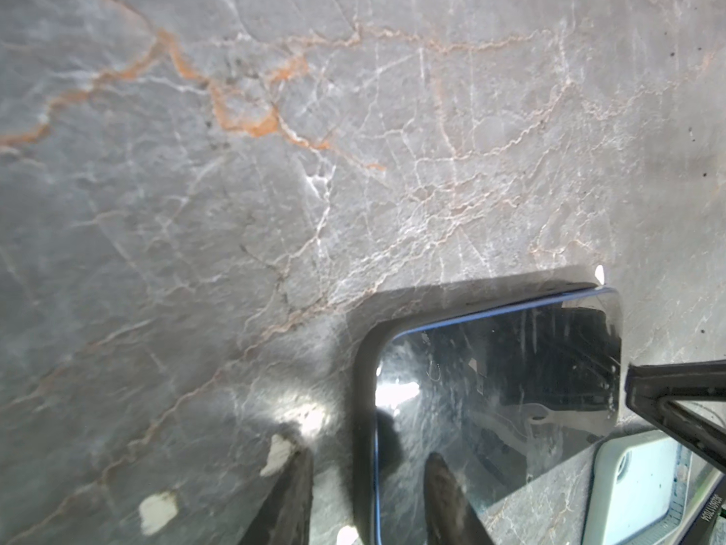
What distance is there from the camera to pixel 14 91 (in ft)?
0.21

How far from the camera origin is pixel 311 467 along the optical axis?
3.77 inches

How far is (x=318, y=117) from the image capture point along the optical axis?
0.10 metres

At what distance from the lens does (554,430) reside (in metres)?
0.14

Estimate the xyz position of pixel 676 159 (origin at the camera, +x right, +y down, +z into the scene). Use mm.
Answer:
(223, -75, 235)

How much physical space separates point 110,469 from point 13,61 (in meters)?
0.08

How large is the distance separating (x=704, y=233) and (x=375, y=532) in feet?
1.15

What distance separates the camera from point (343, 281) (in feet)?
0.34

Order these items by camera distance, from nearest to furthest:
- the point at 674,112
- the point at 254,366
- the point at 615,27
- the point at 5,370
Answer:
1. the point at 5,370
2. the point at 254,366
3. the point at 615,27
4. the point at 674,112

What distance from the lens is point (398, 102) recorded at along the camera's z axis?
10.9 centimetres

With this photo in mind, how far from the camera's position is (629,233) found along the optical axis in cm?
20.2

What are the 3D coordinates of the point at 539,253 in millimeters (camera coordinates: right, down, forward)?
(83, -8, 155)

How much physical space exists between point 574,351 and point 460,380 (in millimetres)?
70

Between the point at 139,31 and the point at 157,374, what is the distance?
0.07 m

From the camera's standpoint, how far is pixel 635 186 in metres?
0.20

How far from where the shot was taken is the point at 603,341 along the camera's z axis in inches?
6.21

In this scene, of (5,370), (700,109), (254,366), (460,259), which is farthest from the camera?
(700,109)

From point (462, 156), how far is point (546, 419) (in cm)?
10.6

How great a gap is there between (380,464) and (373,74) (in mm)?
111

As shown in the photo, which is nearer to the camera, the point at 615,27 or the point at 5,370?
the point at 5,370

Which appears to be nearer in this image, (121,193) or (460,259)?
(121,193)

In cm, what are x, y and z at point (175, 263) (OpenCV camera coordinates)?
(-4.4, -0.2, 7.9)

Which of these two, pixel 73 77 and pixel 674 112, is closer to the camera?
pixel 73 77
